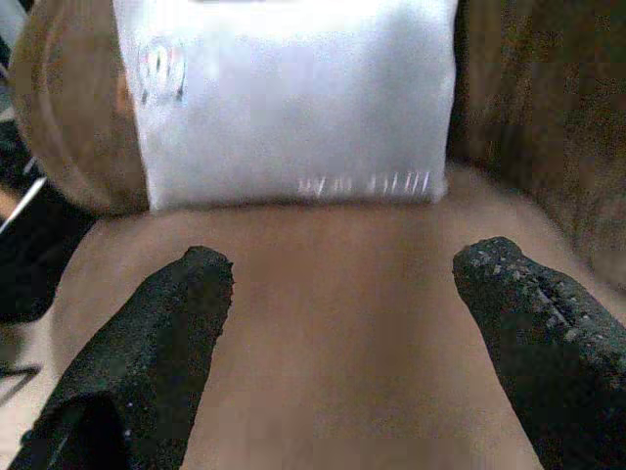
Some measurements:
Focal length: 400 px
How far is the surface at x=603, y=193 from me, looking through this camera? approximately 393 mm
which is deeper the surface at x=458, y=262 or the surface at x=111, y=239 the surface at x=111, y=239
What distance separates the surface at x=325, y=397 from the camera? approximately 346 mm
Can you see whether the surface at x=115, y=366 or the surface at x=148, y=169 is farther from the camera? the surface at x=148, y=169
If you measured straight from the surface at x=232, y=161 to the surface at x=111, y=239 with a ruler, what would you get? approximately 204 mm
Depth to the surface at x=232, y=161, please. approximately 473 mm
